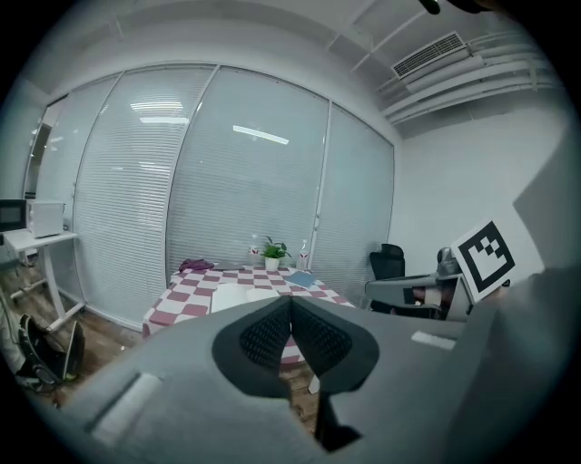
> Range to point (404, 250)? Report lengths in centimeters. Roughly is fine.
133 cm.
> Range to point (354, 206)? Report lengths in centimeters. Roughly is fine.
125 cm.
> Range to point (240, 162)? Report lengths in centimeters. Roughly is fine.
87 cm.
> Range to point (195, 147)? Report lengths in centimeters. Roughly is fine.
74 cm.
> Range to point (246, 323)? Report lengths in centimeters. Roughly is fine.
6 cm.
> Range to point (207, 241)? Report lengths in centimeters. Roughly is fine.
84 cm.
